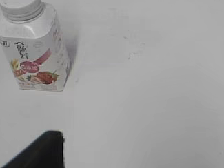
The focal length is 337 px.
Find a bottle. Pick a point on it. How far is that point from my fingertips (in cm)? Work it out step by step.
Where the fingertips would meet: at (149, 154), depth ≈ 12.1 cm
Bottle: at (34, 55), depth ≈ 36.3 cm
Ahead = object depth - fingertip depth = 36.3 - 12.1 = 24.2 cm
Right of the fingertips ≈ -12.5 cm
Down from the fingertips ≈ -5.6 cm
Distance = √(ahead² + right² + down²) = √(24.2² + (-12.5)² + (-5.6)²) = 27.8 cm
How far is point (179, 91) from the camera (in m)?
0.422
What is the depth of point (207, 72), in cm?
44.1
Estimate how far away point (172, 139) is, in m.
0.382
